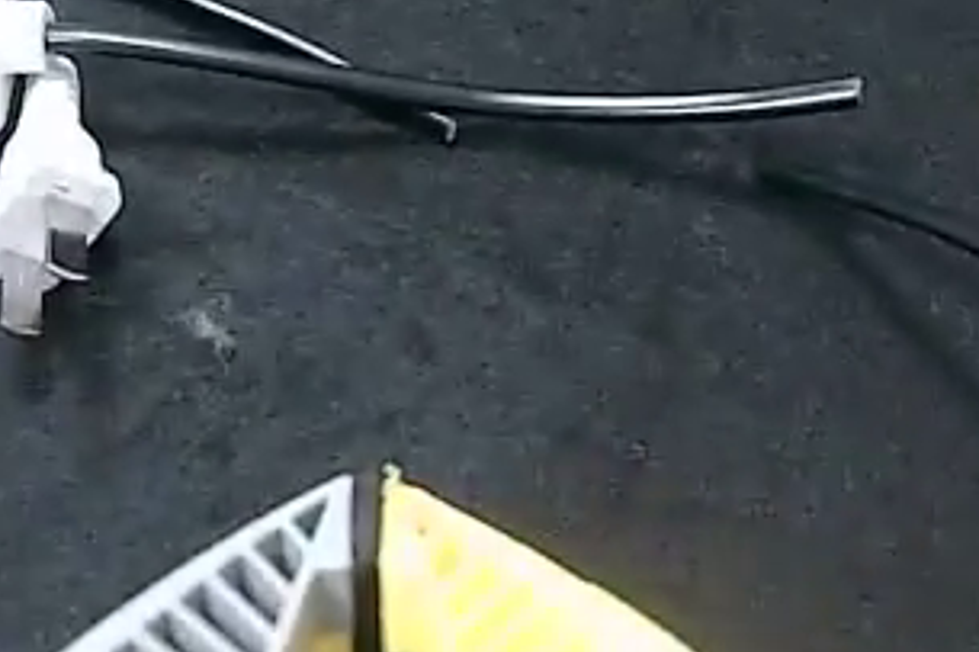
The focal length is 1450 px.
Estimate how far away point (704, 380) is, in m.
0.216
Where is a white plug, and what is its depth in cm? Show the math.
Pixel: (56, 194)
Opposite edges: (4, 329), (82, 122)
Span in pixels = sqrt((82 - 4)**2 + (329 - 122)**2) = 221 px
Physical span ~ 3.3 cm
Distance from the camera = focal length * physical span / span in pixels = 1450 * 3.3 / 221 = 21.7 cm
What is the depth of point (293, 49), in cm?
24.6
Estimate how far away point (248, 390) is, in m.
0.211
